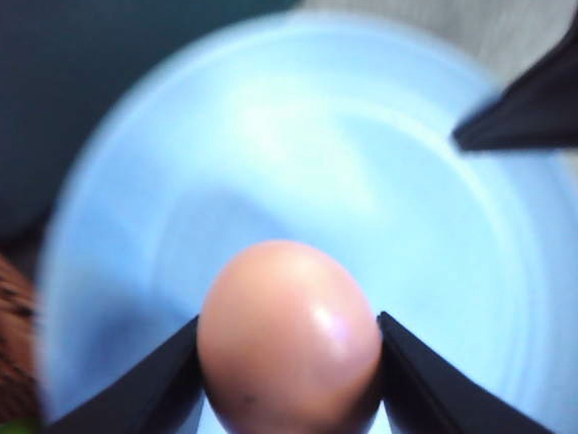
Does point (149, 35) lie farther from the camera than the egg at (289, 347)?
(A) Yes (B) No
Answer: (A)
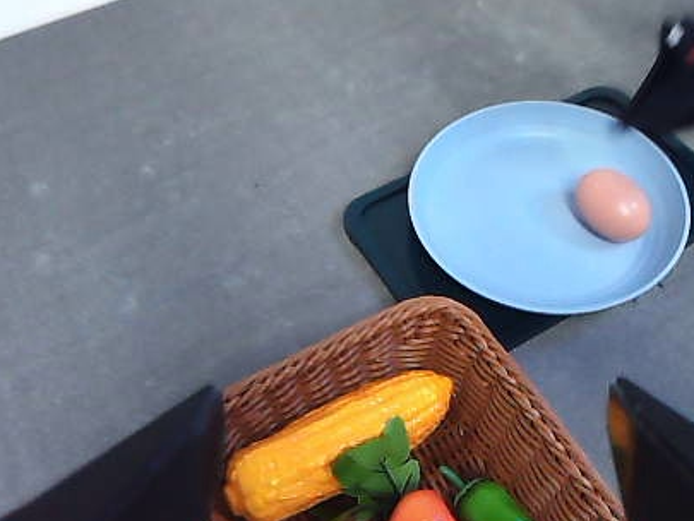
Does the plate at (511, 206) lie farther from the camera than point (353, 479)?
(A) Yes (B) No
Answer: (A)
